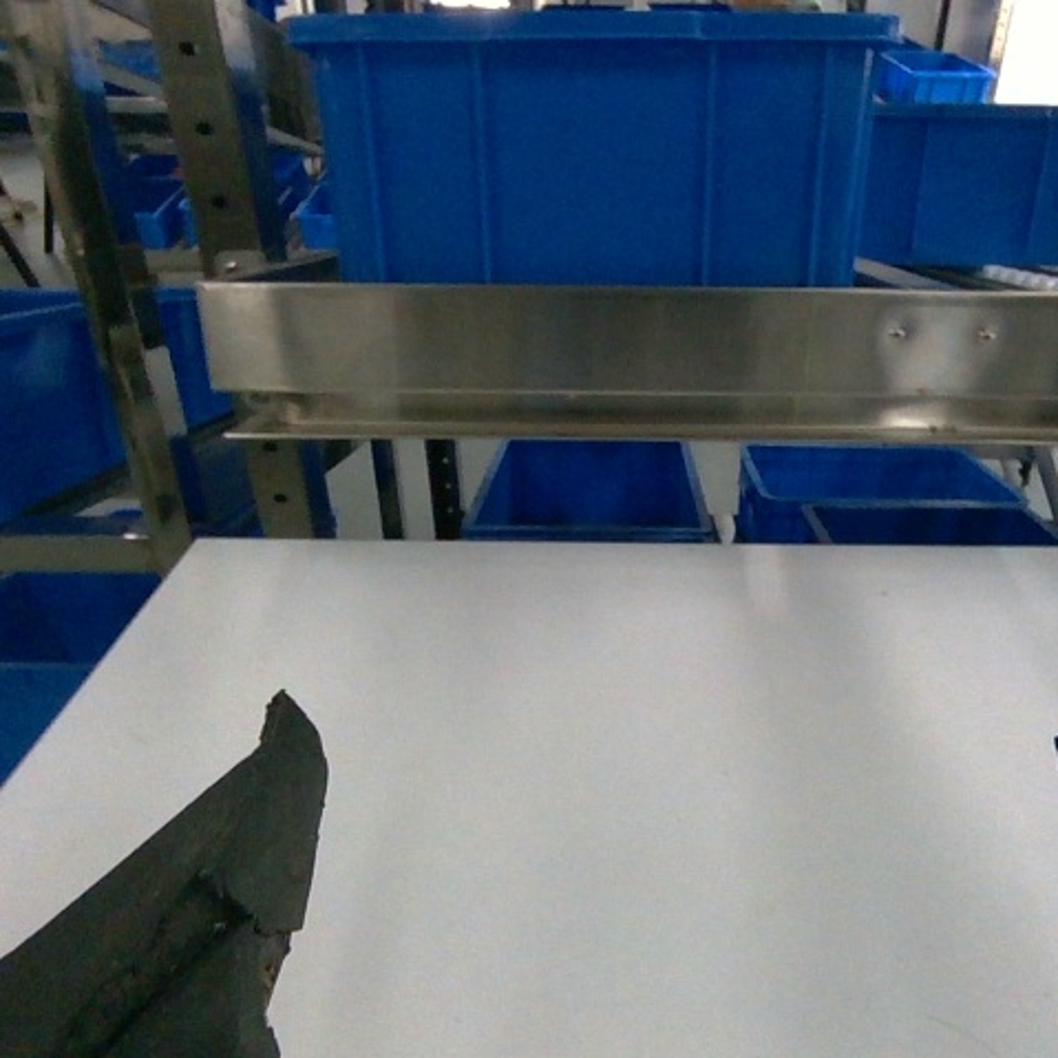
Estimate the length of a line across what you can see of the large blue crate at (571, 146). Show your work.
Real size ≈ 32.4 cm
Edge pixels: (326, 144), (865, 150)
Size in the image = √((865 − 326)² + (150 − 144)²) = 539 px
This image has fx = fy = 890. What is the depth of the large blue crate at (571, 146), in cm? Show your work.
Depth = focal length × real size ÷ size in the image = 890 × 32.4 ÷ 539 = 53.5 cm
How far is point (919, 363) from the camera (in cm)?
57.5
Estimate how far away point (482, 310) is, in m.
0.555
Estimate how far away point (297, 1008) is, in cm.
33.6
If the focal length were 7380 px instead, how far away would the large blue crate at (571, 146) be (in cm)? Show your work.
Depth = focal length × real size ÷ size in the image = 7380 × 32.4 ÷ 539 = 443.6 cm
